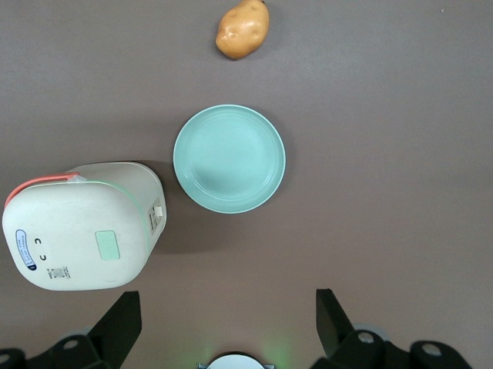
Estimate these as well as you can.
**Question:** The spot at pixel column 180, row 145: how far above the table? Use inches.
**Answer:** 0.7 inches

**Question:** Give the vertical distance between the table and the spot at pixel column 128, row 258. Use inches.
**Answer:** 7.1 inches

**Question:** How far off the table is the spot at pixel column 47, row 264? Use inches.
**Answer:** 7.2 inches

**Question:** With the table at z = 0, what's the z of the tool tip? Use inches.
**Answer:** 16.0 inches

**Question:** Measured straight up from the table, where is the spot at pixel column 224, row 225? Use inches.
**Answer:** 0.0 inches

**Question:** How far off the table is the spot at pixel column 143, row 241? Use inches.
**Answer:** 6.3 inches

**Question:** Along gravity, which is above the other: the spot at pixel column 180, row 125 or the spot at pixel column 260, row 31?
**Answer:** the spot at pixel column 260, row 31

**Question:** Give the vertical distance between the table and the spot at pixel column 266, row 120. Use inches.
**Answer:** 0.9 inches

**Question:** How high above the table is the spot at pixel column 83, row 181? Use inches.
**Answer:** 6.0 inches

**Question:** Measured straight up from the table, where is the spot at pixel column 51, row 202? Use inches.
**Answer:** 7.1 inches

